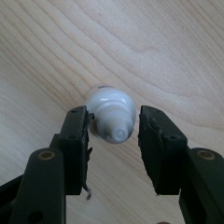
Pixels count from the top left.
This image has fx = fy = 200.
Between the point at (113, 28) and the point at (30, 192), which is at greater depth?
the point at (113, 28)

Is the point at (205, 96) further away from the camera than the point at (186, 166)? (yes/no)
yes

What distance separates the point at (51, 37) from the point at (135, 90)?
3.0 in

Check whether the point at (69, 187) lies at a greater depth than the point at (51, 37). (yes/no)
no

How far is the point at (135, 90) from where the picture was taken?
6.5 in

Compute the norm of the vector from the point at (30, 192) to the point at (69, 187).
1.1 in

